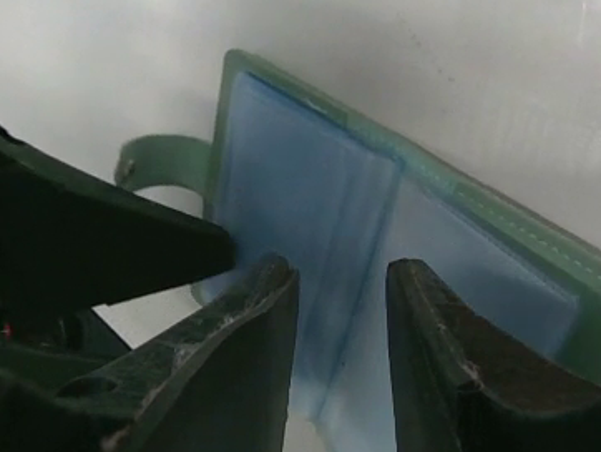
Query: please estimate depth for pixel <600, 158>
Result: 13.7 centimeters
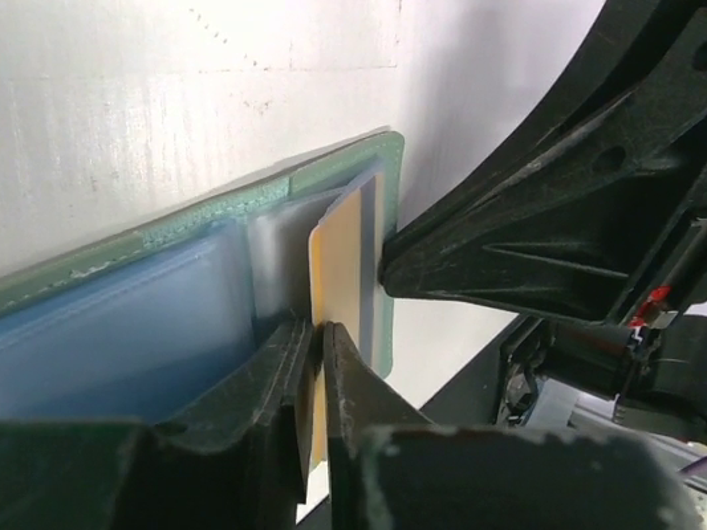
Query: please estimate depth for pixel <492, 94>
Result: 23.1 centimeters
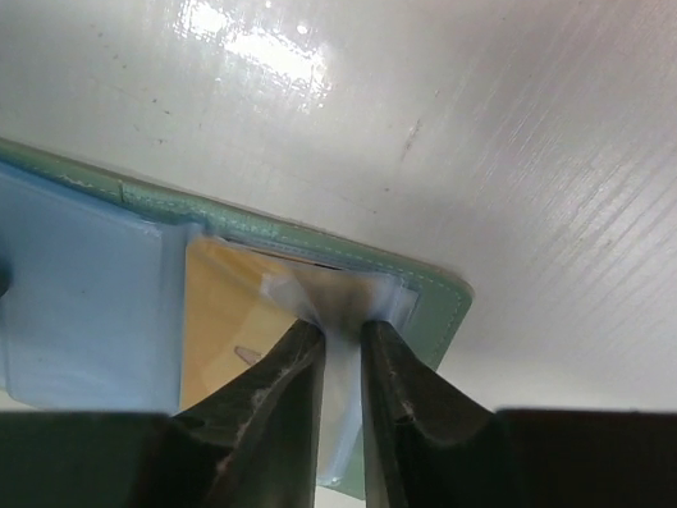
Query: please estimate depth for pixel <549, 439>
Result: 3.0 centimeters
